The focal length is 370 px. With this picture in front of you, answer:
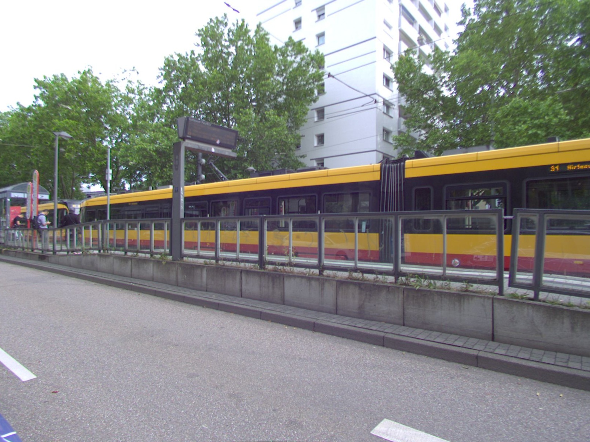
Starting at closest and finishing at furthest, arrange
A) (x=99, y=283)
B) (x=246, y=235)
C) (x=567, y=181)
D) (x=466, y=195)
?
1. (x=99, y=283)
2. (x=567, y=181)
3. (x=466, y=195)
4. (x=246, y=235)

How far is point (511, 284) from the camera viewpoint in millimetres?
4301

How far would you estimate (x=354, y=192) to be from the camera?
38.9 ft

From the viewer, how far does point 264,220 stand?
6.47m

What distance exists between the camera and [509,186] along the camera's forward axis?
30.6ft

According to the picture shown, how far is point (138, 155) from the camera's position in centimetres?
3117

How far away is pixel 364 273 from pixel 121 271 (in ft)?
22.4

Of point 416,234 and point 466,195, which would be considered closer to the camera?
point 416,234

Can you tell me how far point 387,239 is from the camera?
37.1ft

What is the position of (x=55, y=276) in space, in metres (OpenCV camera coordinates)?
(-7.12, 1.62, 10.51)

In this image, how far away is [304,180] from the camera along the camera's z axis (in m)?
13.1

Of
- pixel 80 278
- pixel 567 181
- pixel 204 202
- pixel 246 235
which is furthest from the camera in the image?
pixel 204 202

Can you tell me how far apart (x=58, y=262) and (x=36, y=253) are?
291 centimetres

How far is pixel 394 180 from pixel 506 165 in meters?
2.85

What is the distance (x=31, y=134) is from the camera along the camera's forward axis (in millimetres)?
38056

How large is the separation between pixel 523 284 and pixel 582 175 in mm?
5655

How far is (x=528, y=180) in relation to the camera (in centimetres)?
907

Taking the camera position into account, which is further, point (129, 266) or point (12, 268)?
point (12, 268)

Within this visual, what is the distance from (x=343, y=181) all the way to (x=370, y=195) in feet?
3.55

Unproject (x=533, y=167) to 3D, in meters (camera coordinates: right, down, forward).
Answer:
(5.62, -1.24, 9.09)

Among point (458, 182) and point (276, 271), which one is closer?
point (276, 271)

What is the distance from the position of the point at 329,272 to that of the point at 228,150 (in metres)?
4.90

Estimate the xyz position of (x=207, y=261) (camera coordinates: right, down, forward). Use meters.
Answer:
(-1.96, 0.87, 8.05)
